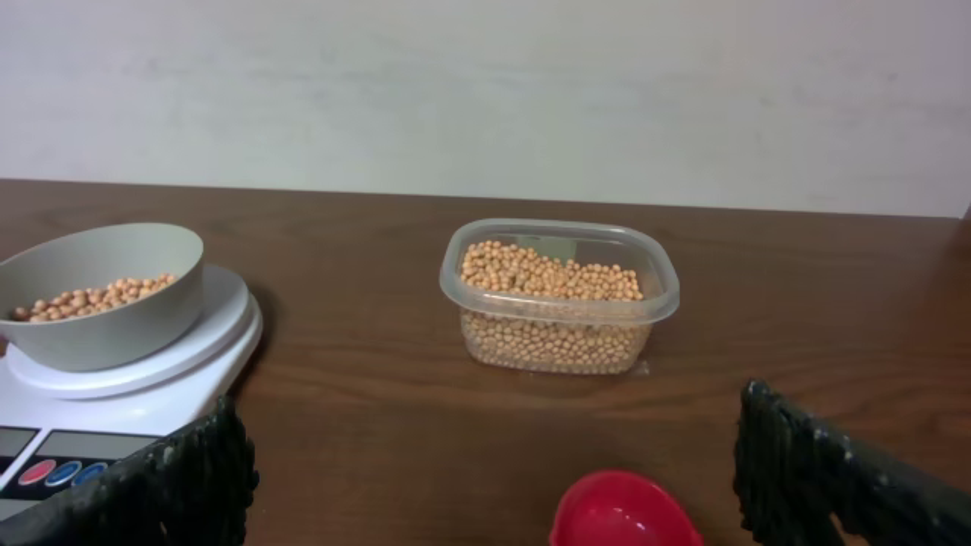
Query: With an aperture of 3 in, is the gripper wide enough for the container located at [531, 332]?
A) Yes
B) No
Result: B) No
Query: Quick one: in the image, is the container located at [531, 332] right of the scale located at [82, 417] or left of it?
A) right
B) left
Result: A) right
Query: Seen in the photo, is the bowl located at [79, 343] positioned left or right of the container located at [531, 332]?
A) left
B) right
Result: A) left
